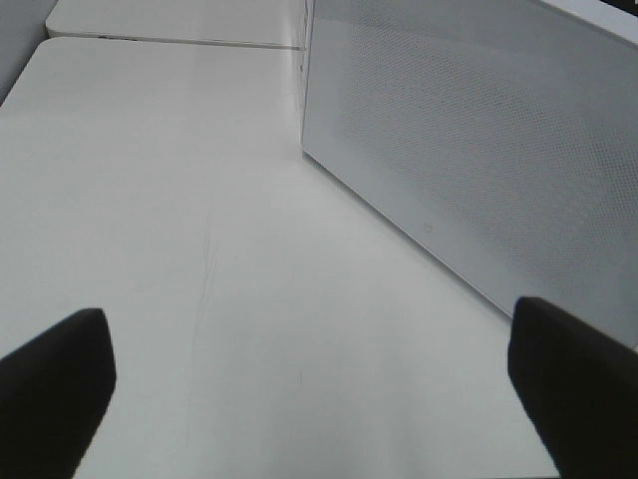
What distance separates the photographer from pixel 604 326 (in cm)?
34.5

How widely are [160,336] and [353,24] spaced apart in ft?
0.975

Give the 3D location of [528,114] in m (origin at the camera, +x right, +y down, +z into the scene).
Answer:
(0.137, -0.067, 0.320)

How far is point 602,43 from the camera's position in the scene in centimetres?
26.7

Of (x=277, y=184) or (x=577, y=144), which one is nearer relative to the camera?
(x=577, y=144)

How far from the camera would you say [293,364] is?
0.385 meters

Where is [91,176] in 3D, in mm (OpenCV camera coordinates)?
(-232, -43, 509)

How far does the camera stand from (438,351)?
0.401 metres

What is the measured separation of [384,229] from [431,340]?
0.406ft

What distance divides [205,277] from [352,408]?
0.547ft

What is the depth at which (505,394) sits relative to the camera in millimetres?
381

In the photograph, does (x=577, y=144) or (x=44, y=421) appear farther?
(x=577, y=144)

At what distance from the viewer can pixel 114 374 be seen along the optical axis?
0.123 m

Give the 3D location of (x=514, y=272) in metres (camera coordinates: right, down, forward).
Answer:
(0.157, 0.044, 0.392)

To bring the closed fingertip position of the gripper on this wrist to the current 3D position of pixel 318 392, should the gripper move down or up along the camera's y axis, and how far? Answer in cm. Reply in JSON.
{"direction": "down", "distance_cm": 10.0}

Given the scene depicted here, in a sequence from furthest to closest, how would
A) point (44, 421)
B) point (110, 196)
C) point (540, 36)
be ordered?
1. point (110, 196)
2. point (540, 36)
3. point (44, 421)

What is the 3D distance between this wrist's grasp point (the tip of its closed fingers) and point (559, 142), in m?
0.257

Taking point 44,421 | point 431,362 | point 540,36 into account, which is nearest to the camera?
point 44,421

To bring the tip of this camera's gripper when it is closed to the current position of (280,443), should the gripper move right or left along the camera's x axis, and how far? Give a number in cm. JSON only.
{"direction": "left", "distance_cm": 2.5}

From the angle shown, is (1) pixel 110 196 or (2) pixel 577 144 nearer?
(2) pixel 577 144

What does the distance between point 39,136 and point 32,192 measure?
8.9cm

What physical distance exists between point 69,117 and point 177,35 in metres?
0.217

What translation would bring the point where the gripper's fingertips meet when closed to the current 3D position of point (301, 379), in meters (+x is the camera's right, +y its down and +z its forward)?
(-0.012, 0.092, 0.256)

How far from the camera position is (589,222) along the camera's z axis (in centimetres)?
32.0

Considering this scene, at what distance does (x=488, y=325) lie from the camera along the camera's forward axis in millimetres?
421

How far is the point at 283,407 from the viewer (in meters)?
0.362

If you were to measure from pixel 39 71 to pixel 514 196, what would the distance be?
586 millimetres
